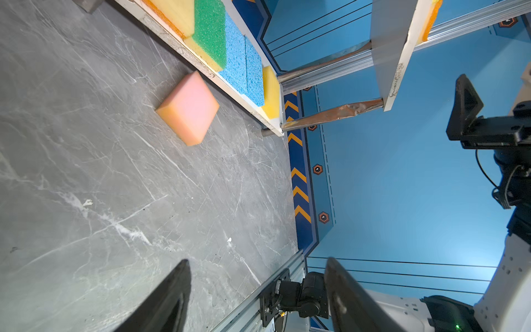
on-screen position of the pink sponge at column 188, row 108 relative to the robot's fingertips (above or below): above
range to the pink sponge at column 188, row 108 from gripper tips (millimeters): 255
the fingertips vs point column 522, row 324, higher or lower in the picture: higher
